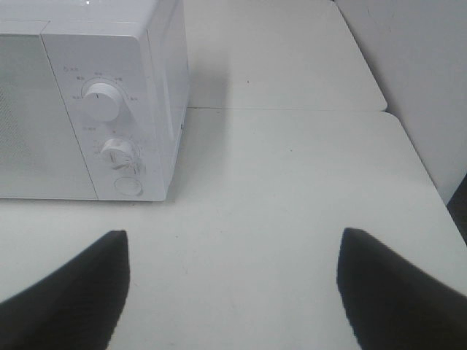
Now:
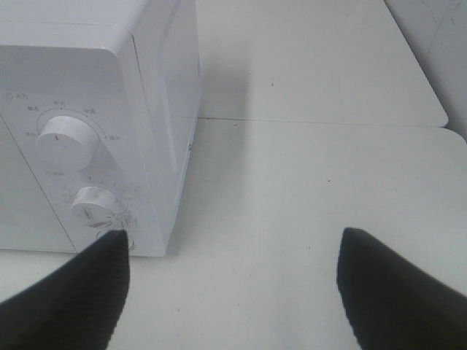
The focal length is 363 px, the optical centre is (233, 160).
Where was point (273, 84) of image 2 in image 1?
[248, 81]
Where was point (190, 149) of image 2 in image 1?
[181, 128]
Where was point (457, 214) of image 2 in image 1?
[388, 171]
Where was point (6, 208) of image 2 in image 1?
[48, 160]
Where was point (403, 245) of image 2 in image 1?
[346, 192]
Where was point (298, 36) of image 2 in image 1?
[269, 44]
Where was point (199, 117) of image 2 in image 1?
[188, 107]
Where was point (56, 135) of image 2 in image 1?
[97, 94]
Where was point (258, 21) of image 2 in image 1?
[236, 32]
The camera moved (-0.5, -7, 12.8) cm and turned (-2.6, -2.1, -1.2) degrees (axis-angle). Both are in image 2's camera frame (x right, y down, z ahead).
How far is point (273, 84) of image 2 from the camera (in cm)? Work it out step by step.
Same point in image 1: (248, 81)
Lens distortion: small
Corrected for the turn = (248, 81) rotated by (2.6, 2.1, 1.2) degrees = (263, 64)
Parallax in y = 64 - 84 = -20 px
Pixels from centre = 64 - 160 = -96 px
Depth = (focal length · move down - pixels from centre · move ahead) / parallax = (363 · (-7) - (-96) · 12.8) / (-20) = (-2541 - (-1228.8)) / (-20) = -1312.2 / (-20) = 65.6 cm
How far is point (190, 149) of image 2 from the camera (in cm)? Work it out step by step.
Same point in image 1: (181, 128)
Lens distortion: small
Corrected for the turn = (181, 128) rotated by (2.6, 2.1, 1.2) degrees = (195, 111)
Parallax in y = 111 - 149 = -38 px
Pixels from centre = 111 - 160 = -49 px
Depth = (focal length · move down - pixels from centre · move ahead) / parallax = (363 · (-7) - (-49) · 12.8) / (-38) = (-2541 - (-627.2)) / (-38) = -1913.8 / (-38) = 50.4 cm
